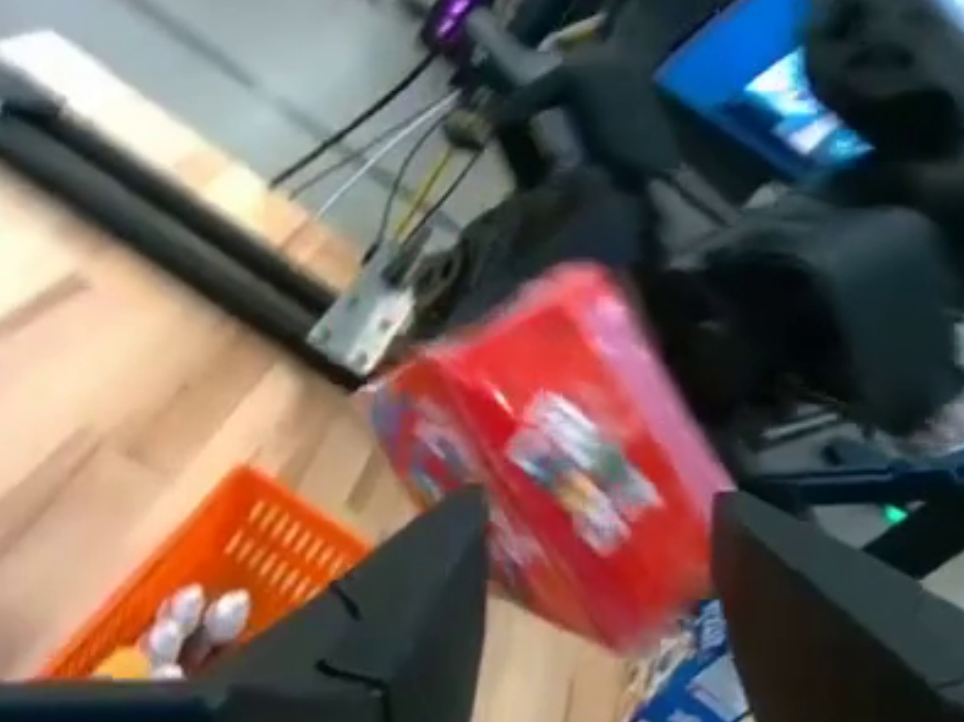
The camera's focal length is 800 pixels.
Question: Q: in the gripper frame, how should the end effector translate to align with the orange basket at column 255, row 544? [mm] Roughly is fine. Don't use digits.
Answer: Left one hundred fifty-three millimetres / down one hundred sixty-three millimetres.

Question: How far does the box at column 532, row 409 sit to either side of the jaws? [mm] Roughly is fine. Don't use digits.
Answer: Left ten millimetres.

Question: How far ahead, along the approach direction, is the box at column 532, row 409 from the gripper fingers? [mm] Roughly is fine. Don't use digits.
Answer: Forty-seven millimetres.

Question: The orange basket at column 255, row 544: how far in front of the fingers, along the direction the hand points? [mm] Roughly is fine. Don't use digits.
Answer: Two hundred fifty-nine millimetres.

